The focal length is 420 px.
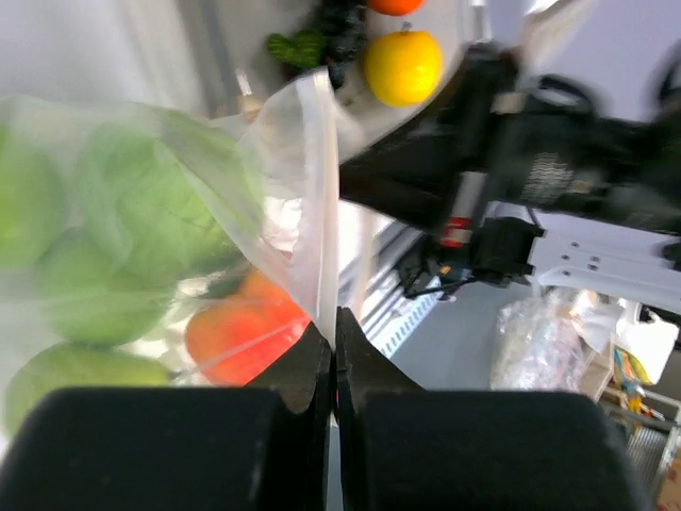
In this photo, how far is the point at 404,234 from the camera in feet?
1.85

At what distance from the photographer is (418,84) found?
427mm

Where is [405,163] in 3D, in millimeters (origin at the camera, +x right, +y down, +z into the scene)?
(38, -57, 248)

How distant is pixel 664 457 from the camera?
124.76 inches

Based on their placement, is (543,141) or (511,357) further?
(511,357)

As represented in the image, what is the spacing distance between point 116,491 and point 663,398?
421.4cm

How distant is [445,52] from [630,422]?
157.44 inches

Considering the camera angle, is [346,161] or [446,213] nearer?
[446,213]

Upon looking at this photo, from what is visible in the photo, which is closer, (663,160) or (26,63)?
(663,160)

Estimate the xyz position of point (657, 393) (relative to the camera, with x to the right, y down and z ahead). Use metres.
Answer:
(2.492, 1.060, 3.244)

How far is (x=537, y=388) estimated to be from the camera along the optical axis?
757 mm

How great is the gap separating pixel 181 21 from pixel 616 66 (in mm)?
612

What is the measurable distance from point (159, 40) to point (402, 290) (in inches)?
15.96

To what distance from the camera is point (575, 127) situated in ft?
0.70

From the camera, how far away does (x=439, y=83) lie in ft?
1.49

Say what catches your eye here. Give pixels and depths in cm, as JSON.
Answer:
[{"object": "yellow-orange fruit", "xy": [402, 64], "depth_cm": 42.4}]

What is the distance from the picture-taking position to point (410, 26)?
0.44m

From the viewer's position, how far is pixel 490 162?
0.705 ft
